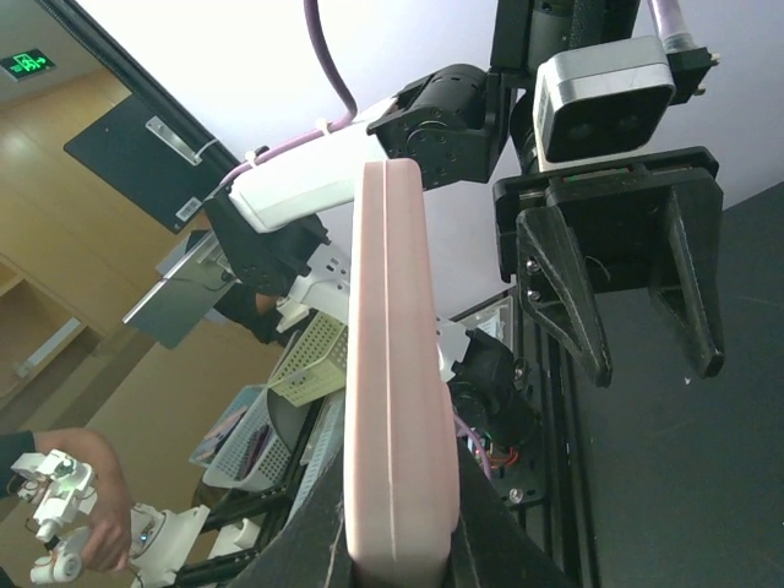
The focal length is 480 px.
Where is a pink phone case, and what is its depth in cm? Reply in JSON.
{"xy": [401, 486], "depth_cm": 6.8}
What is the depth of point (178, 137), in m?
0.845
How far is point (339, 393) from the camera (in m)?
1.005
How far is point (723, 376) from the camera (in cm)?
46.6
